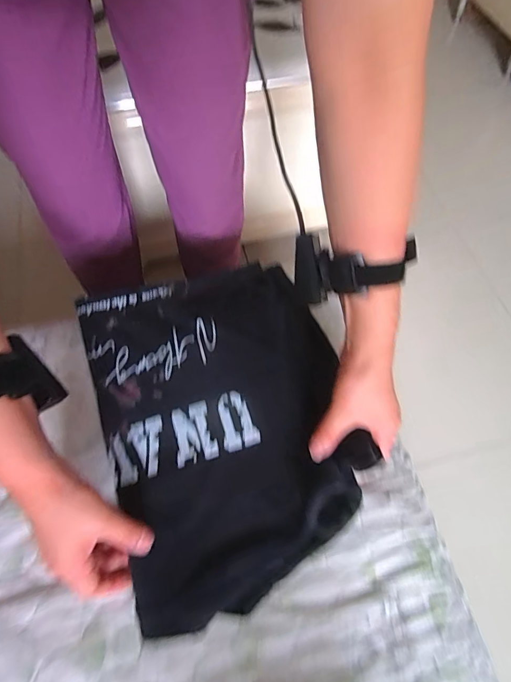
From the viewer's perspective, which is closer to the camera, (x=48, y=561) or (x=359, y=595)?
(x=48, y=561)

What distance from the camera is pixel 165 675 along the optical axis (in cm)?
32.5

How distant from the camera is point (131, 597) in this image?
35.4 centimetres

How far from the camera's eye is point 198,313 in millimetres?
479

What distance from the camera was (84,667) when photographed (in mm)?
328

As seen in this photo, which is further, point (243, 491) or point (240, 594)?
point (243, 491)

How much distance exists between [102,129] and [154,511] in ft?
1.56

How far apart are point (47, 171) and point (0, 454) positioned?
0.38 meters

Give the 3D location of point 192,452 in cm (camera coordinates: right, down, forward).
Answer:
(-6.4, 11.4, 40.0)

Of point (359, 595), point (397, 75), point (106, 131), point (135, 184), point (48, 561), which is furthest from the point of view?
point (135, 184)

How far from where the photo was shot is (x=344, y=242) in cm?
33.7

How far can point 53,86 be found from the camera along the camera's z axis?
1.510 ft

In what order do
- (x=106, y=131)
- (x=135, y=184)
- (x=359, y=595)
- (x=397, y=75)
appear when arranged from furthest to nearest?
(x=135, y=184), (x=106, y=131), (x=359, y=595), (x=397, y=75)

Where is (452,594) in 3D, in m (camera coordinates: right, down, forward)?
(0.183, 0.236, 0.354)

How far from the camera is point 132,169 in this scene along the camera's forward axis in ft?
2.53

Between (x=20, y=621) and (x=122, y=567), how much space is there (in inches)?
3.82

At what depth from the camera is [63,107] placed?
0.48 meters

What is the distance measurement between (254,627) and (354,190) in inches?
14.78

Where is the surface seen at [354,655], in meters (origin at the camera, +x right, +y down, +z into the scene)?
(0.085, 0.269, 0.325)

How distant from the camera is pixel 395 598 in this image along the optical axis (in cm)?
34.6

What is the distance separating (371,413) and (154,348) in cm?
25.2

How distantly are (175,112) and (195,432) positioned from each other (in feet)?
1.23

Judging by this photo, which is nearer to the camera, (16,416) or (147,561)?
(16,416)
